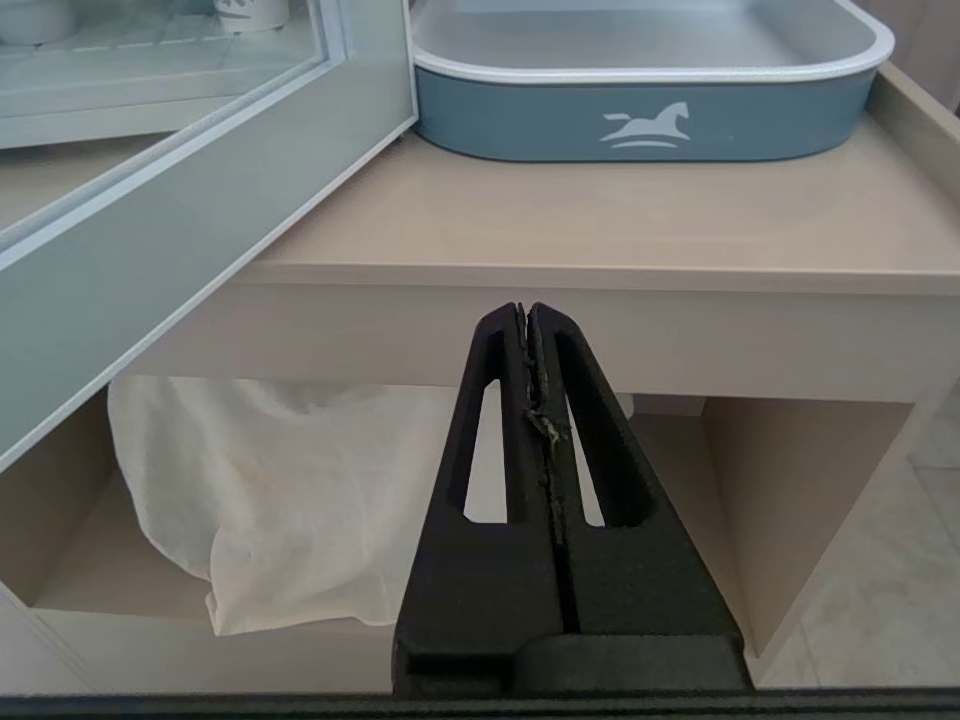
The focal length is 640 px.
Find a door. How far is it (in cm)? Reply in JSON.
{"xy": [29, 329], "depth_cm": 23.3}
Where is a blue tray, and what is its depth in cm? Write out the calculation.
Pixel: (644, 89)
Endpoints: (416, 81), (873, 81)
Size in pixels = 873 − 416 = 457 px
Physical size ≈ 30.3 cm
Depth = focal length × physical size ÷ size in pixels = 640 × 30.3 ÷ 457 = 42.4 cm
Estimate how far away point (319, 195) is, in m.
0.381
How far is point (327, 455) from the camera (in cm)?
65.3
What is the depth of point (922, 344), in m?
0.380
